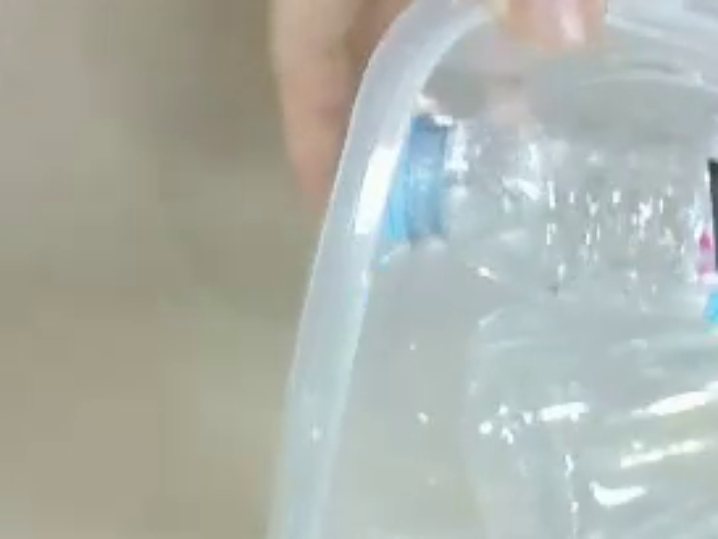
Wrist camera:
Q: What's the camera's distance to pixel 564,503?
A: The camera is separated from pixel 564,503 by 36.9 cm.
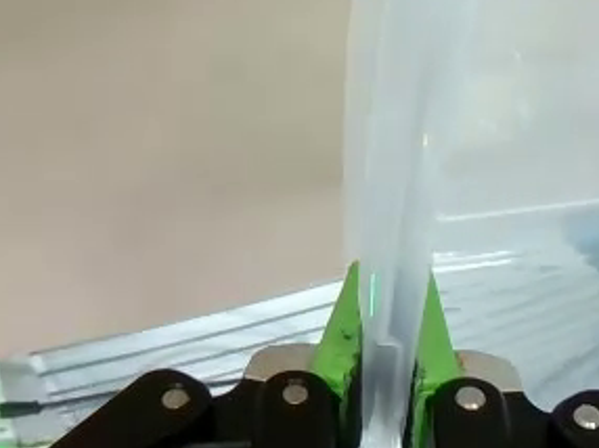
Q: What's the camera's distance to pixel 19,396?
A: The camera is separated from pixel 19,396 by 58.6 cm.
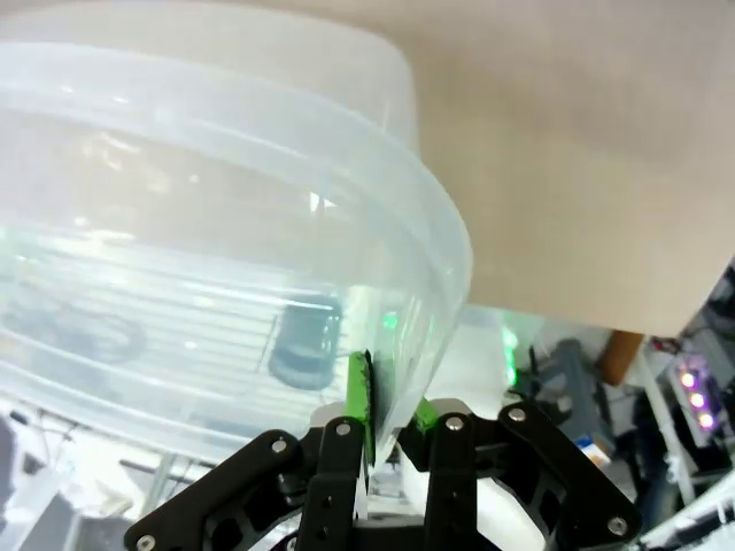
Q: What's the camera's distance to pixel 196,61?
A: The camera is separated from pixel 196,61 by 21.7 cm.
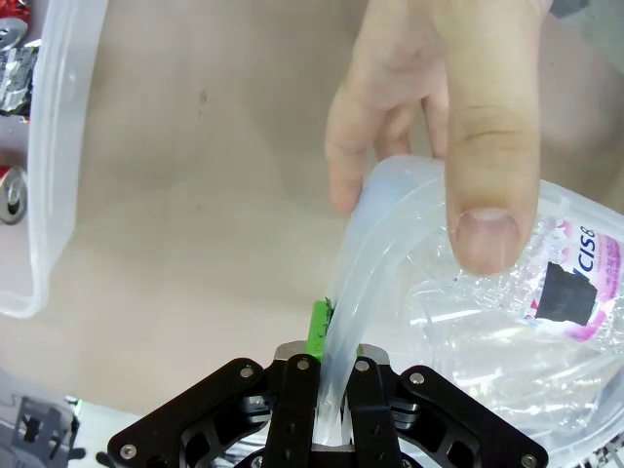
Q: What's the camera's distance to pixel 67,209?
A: The camera is separated from pixel 67,209 by 26.0 cm.
